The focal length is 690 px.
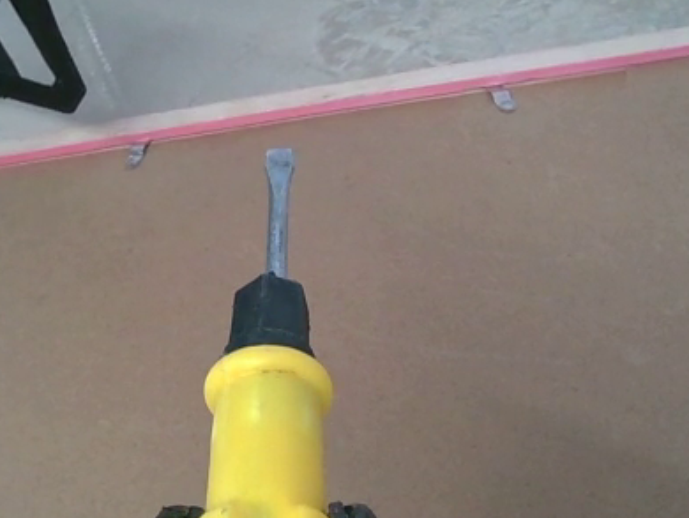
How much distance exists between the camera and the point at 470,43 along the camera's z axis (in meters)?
0.381

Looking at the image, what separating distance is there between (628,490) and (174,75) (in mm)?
314

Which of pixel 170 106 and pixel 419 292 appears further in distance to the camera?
pixel 170 106

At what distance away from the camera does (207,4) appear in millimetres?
446

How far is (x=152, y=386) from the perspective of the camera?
0.246 metres

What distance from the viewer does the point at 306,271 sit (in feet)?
0.905

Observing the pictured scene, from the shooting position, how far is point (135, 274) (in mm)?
283

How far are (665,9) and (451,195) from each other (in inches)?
6.82

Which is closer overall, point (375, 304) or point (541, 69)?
point (375, 304)

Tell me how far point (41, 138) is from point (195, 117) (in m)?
0.082

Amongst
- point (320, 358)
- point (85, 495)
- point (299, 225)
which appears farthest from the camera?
point (299, 225)

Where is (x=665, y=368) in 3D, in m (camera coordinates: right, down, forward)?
(0.105, 0.037, 0.239)

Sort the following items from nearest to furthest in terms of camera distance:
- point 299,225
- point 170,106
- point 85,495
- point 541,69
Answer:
point 85,495, point 299,225, point 541,69, point 170,106

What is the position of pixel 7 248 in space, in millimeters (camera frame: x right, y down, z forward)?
(-155, -5, 303)

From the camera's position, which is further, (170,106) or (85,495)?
(170,106)

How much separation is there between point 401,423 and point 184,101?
0.230 m

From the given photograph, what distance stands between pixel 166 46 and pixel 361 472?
30.2 cm

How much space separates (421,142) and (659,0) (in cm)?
16.2

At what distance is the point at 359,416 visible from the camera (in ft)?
0.765

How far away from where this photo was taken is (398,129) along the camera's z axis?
328 mm

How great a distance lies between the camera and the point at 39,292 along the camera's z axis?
0.925 ft

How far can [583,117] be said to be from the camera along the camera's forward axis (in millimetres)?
324

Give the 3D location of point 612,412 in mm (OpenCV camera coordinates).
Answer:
(85, 49, 229)
